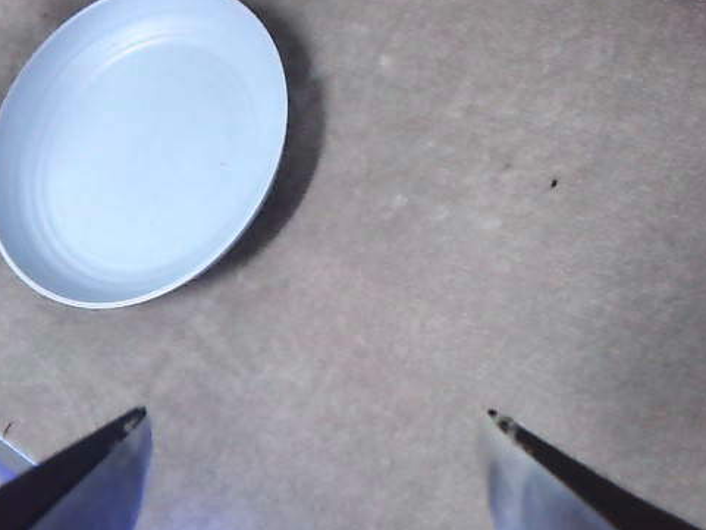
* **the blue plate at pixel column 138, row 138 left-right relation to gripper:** left
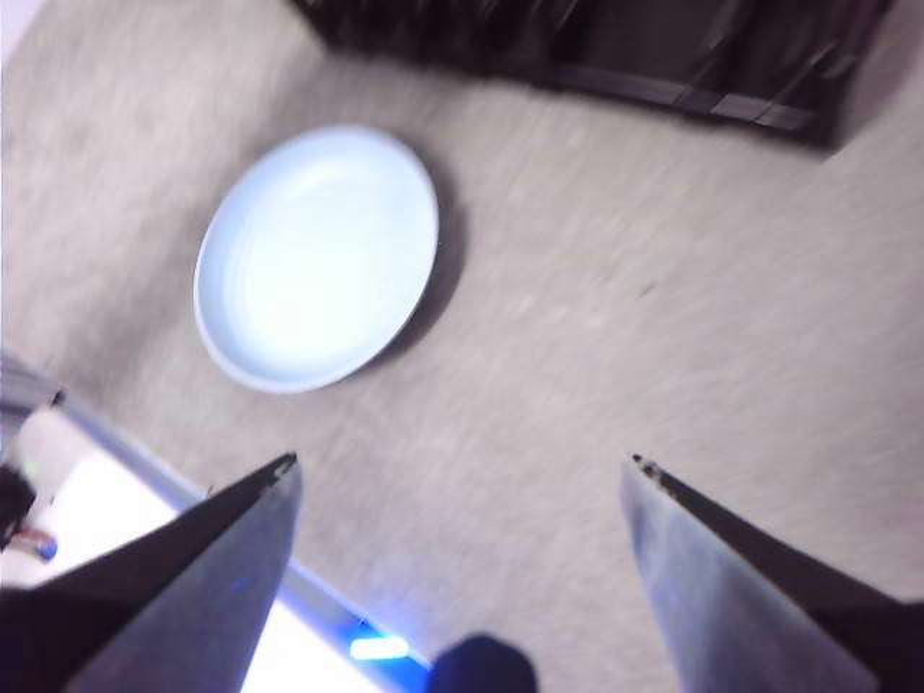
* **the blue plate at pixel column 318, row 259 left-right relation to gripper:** left
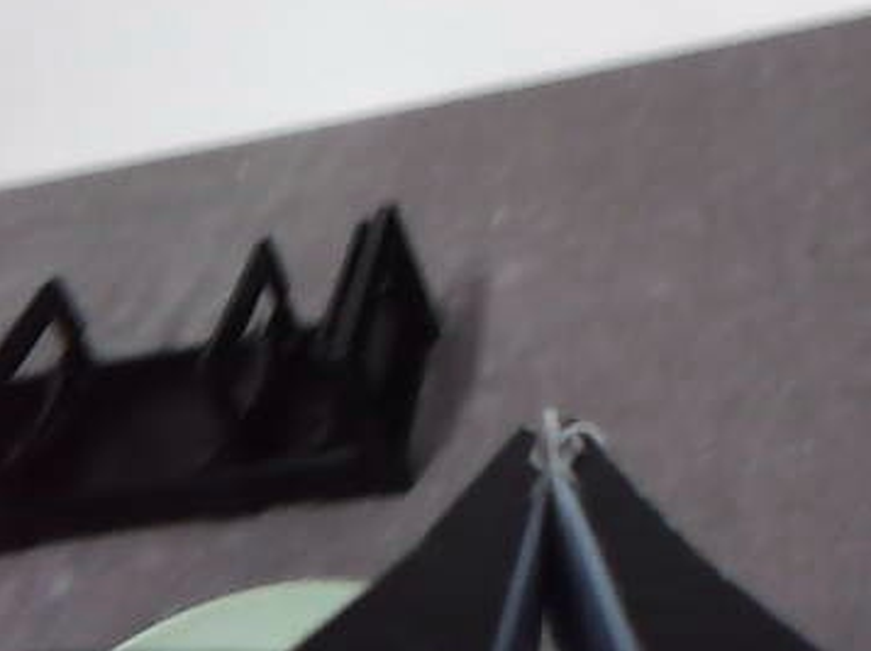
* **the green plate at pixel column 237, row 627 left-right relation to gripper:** left
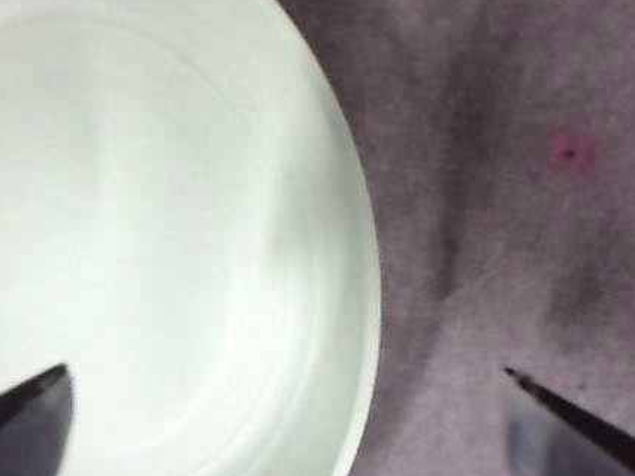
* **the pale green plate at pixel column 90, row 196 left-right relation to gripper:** left
